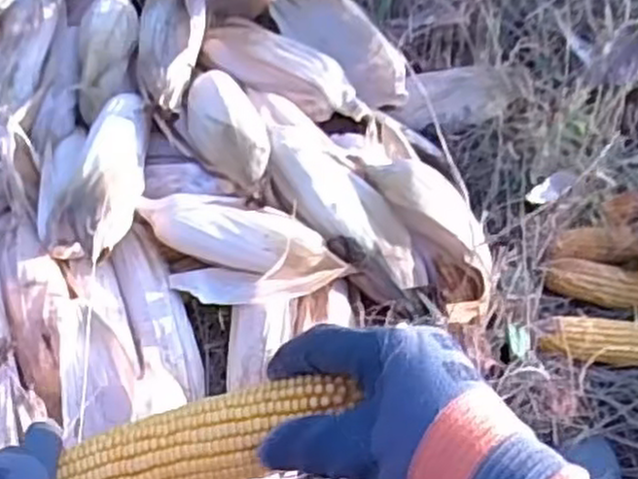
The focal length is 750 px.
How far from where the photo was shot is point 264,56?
2.869ft

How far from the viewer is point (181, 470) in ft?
1.218

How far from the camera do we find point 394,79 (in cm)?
89.8

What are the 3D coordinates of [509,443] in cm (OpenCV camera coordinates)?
(7.3, 8.1, 30.0)

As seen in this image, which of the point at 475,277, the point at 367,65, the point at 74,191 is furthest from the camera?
the point at 367,65

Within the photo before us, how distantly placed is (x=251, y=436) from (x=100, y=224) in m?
0.361

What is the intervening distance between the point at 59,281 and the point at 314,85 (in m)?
0.353

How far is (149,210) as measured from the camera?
2.414 feet

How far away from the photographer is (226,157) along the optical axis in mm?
765

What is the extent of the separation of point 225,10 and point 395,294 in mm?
466

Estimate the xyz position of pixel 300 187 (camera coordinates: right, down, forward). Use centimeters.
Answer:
(-2.3, -5.0, 77.7)

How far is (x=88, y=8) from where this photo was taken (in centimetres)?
90.6

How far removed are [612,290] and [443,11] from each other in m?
0.363

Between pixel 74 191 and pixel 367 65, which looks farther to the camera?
pixel 367 65

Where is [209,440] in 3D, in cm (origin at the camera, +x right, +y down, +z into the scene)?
(-5.6, 10.2, 36.9)

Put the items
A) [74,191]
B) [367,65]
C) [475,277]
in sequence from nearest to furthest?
[74,191], [475,277], [367,65]

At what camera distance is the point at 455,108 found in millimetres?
915

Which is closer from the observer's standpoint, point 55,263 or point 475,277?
point 55,263

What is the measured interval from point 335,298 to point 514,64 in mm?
350

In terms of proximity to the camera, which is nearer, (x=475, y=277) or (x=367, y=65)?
(x=475, y=277)

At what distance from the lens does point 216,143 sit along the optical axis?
2.548 feet

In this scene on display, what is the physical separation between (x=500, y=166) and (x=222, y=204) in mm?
352

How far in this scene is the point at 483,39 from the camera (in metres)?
0.929
